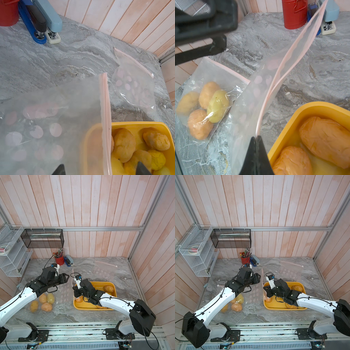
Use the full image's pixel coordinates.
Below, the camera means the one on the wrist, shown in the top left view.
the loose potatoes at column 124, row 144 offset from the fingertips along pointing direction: 16.7 cm
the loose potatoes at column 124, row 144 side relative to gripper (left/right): Right
